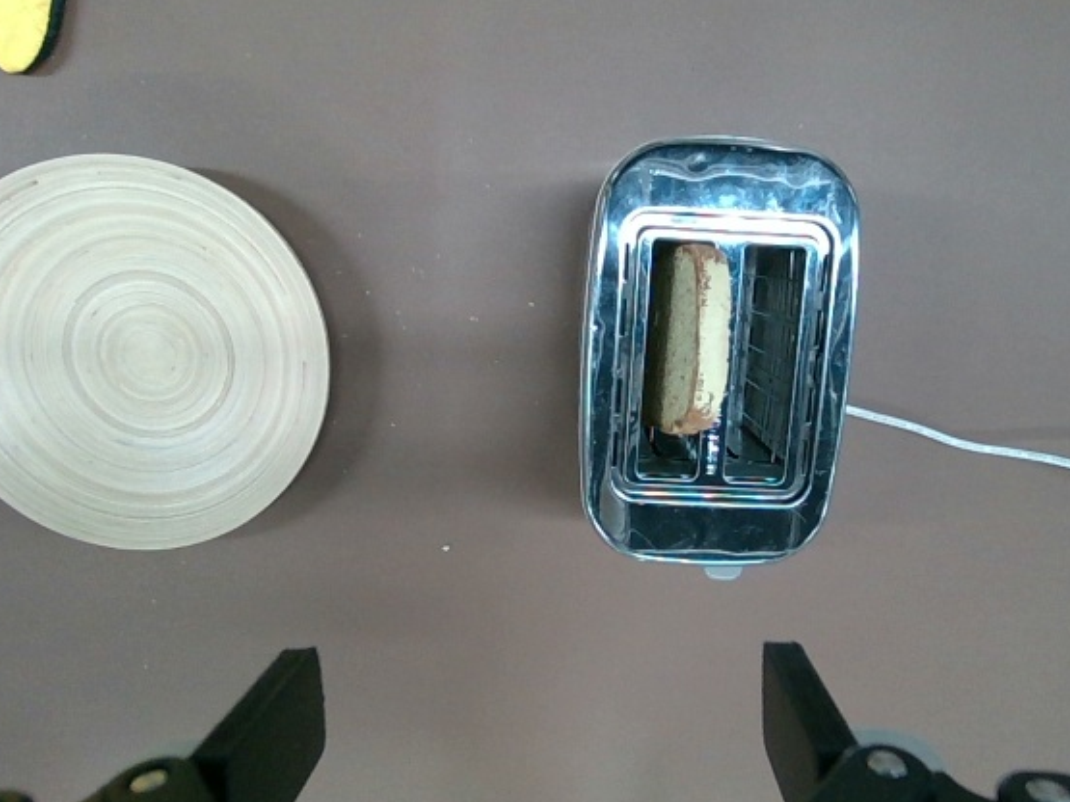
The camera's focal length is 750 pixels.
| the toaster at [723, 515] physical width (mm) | 156 |
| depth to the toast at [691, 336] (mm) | 396 |
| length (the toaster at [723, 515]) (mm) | 248 |
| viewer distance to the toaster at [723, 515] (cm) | 44.3 |
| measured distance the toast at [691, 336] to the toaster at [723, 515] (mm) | 117 |
